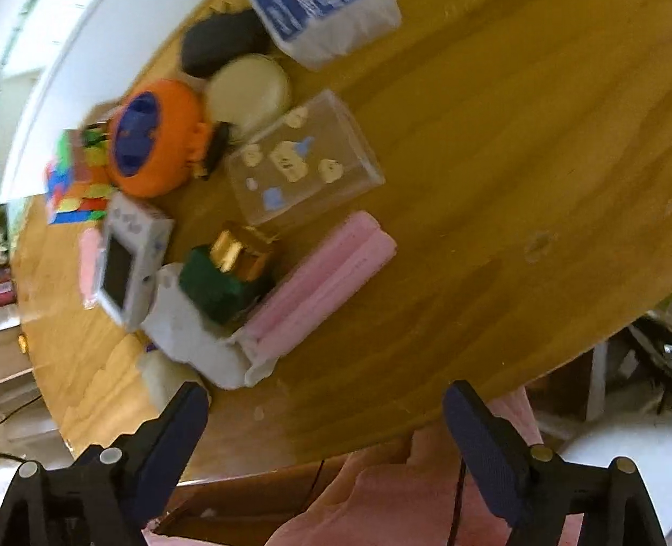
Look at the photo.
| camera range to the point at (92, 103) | 0.182 meters |
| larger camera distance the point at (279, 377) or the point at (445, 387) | The point at (279, 377) |
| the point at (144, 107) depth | 0.155 meters |
